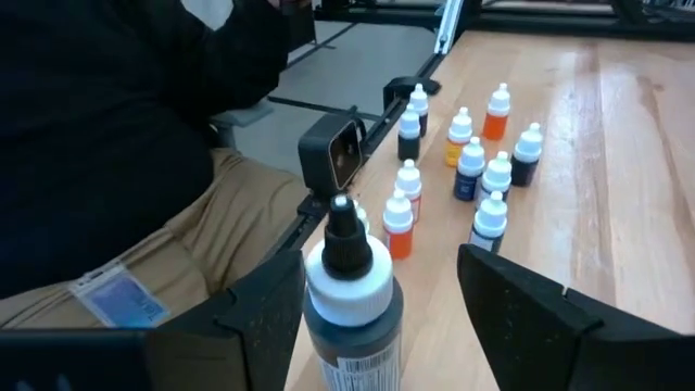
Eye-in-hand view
Prompt: Exercise: find the lateral displacement from the fingertips to the black-tipped bottle at (353,299).
Response: Left 0.4 inches

